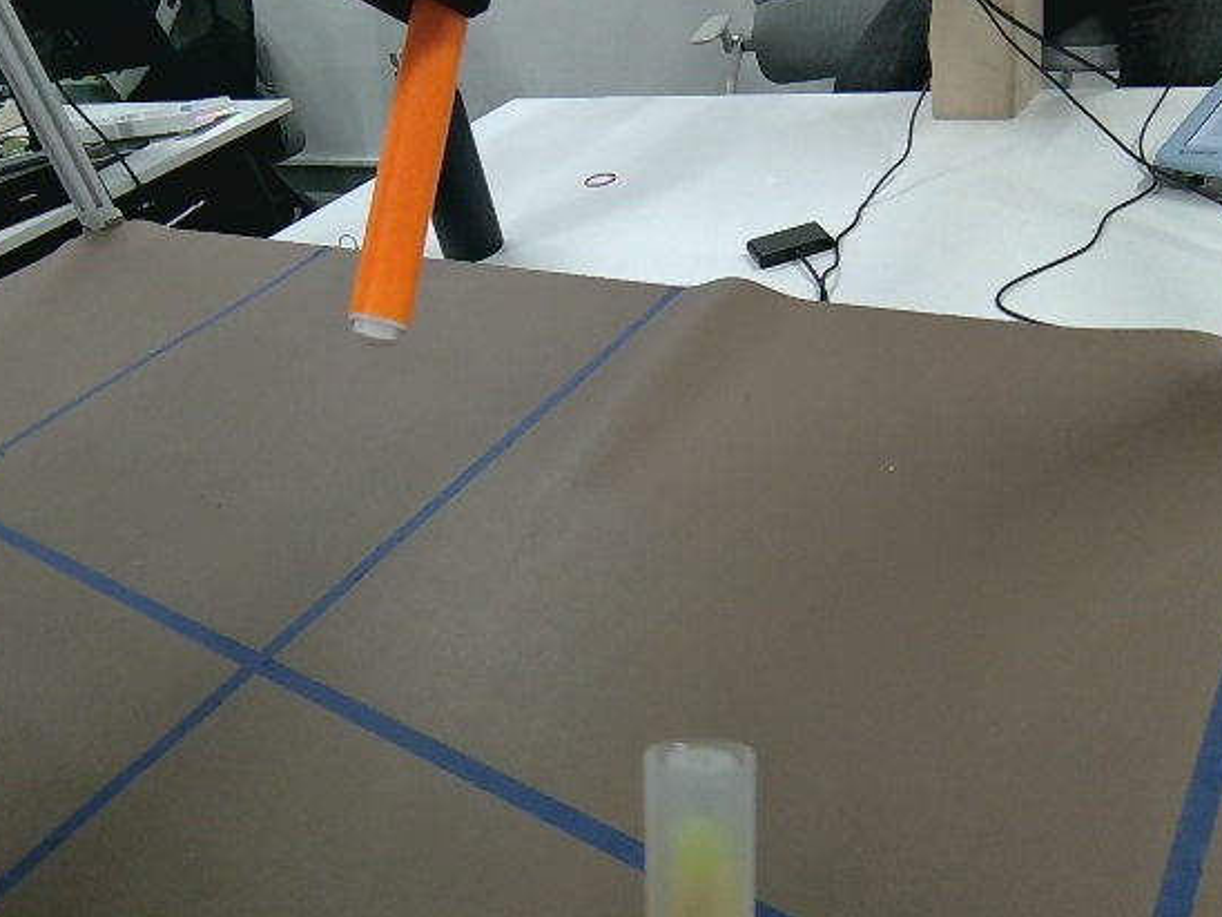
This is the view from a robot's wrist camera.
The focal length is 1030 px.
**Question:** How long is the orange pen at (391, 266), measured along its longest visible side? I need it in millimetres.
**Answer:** 91

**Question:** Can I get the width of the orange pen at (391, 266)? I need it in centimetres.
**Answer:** 1.5

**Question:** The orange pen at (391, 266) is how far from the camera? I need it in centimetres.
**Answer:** 26.4

